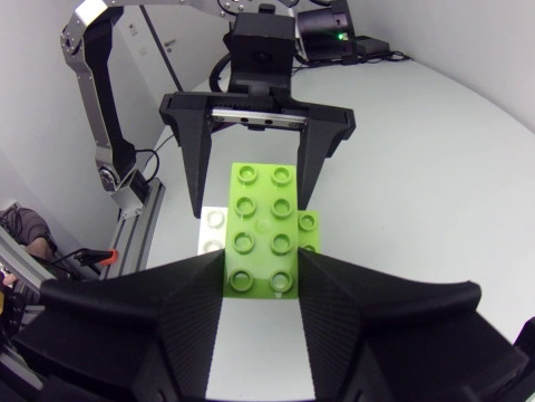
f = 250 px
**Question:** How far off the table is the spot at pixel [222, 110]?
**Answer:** approximately 224 mm

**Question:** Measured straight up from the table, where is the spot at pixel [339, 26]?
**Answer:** approximately 256 mm

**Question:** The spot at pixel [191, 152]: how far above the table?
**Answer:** approximately 216 mm

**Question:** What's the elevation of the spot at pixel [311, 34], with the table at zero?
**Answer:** approximately 253 mm

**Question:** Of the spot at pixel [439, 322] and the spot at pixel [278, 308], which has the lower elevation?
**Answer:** the spot at pixel [278, 308]

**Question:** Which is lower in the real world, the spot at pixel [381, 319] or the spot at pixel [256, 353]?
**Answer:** the spot at pixel [256, 353]

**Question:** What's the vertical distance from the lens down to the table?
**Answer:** approximately 291 mm

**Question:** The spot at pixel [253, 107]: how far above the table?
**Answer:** approximately 218 mm

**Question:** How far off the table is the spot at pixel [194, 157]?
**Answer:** approximately 213 mm

